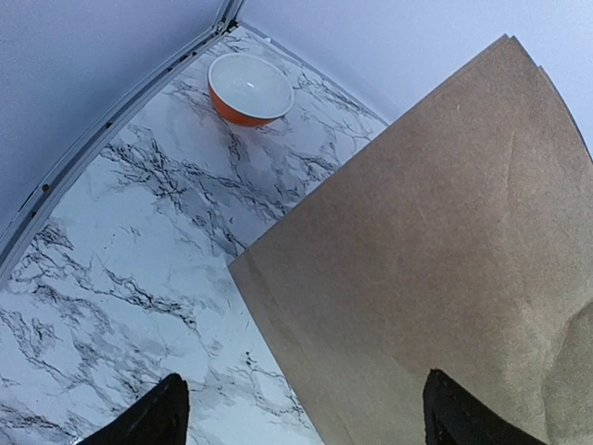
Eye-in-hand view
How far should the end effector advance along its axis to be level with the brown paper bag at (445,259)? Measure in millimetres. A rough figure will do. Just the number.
49
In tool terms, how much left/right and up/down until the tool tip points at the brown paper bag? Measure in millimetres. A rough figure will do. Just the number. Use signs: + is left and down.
(-62, -21)
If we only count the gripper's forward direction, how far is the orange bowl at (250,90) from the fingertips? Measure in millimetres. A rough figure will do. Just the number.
382
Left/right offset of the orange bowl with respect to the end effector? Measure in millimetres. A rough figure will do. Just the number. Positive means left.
74
